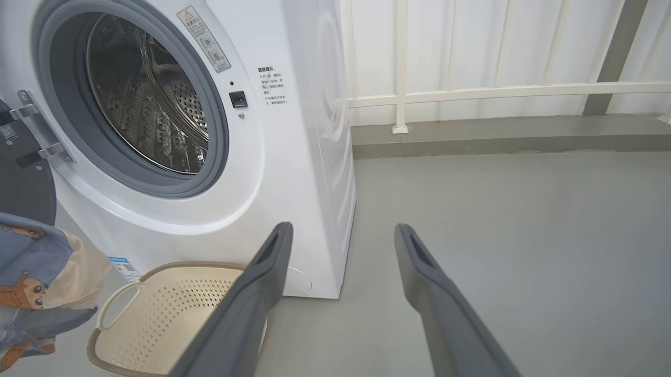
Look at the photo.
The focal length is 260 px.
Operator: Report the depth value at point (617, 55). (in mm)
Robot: Roughly 890 millimeters
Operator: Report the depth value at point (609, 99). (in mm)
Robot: Roughly 1069 millimeters
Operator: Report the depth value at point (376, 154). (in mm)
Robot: Roughly 1121 millimeters
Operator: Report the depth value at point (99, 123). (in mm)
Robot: Roughly 495 millimeters
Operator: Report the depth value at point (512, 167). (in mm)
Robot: Roughly 943 millimeters
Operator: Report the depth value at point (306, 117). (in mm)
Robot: Roughly 365 millimeters
